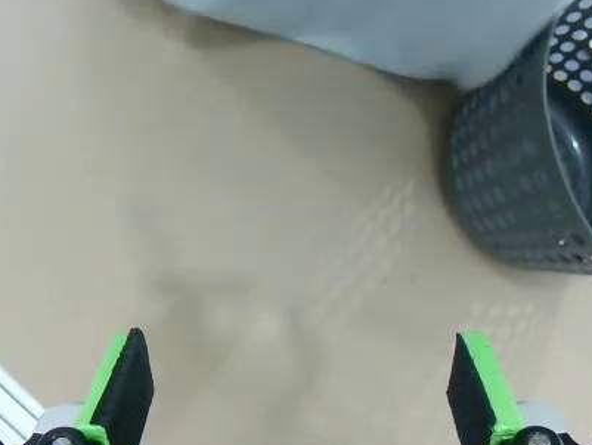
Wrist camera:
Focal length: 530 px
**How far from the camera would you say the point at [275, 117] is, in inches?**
About 18.5 inches from the camera.

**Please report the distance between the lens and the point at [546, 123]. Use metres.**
Somewhere near 0.287 metres.

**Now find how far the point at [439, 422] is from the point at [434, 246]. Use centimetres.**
My estimate is 16.3 centimetres.

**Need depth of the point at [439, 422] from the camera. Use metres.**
I'd estimate 0.457 metres.

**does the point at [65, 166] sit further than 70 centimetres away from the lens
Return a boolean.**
False

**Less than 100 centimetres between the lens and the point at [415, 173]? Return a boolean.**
True

